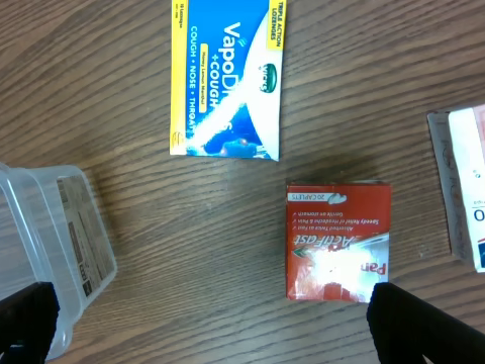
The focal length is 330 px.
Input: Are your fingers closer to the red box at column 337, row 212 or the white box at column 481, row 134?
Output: the red box
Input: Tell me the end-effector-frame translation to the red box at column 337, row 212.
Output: 9.0 cm to the right, then 4.4 cm down, then 12.7 cm forward
